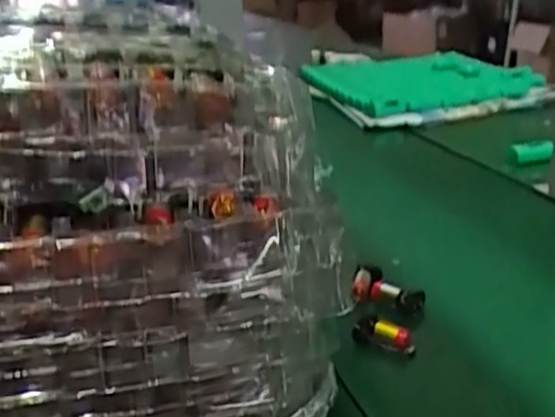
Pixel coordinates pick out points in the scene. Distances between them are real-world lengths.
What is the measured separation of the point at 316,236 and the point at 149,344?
3.62 inches

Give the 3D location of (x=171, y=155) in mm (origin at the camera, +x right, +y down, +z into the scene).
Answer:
(-49, -24, 320)

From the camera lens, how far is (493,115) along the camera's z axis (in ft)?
4.14

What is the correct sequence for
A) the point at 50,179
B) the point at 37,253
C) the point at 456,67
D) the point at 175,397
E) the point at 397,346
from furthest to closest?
the point at 456,67 → the point at 397,346 → the point at 175,397 → the point at 50,179 → the point at 37,253

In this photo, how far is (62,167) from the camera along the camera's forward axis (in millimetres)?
293

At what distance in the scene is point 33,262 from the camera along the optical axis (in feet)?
0.93

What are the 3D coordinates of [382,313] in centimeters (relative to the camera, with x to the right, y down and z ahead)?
(9.6, 9.6, 64.0)

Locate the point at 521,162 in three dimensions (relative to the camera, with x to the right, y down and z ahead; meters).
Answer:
(0.361, -0.069, 1.036)

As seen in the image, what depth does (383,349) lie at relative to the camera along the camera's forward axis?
59.8 centimetres

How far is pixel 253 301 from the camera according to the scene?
330mm

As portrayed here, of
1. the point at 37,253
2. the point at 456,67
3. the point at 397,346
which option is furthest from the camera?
the point at 456,67

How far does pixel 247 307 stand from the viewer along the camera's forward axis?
0.34m

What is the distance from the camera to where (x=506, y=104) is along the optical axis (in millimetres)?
1304

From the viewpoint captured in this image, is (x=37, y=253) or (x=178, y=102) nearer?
(x=37, y=253)

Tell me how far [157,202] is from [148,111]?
48 millimetres

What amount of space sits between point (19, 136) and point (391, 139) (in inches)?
38.54

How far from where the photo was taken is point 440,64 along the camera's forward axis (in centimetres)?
161.6

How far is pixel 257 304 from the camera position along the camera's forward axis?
1.086ft

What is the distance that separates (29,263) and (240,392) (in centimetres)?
14.9

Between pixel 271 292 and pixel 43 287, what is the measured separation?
4.05 inches

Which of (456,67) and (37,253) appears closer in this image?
(37,253)
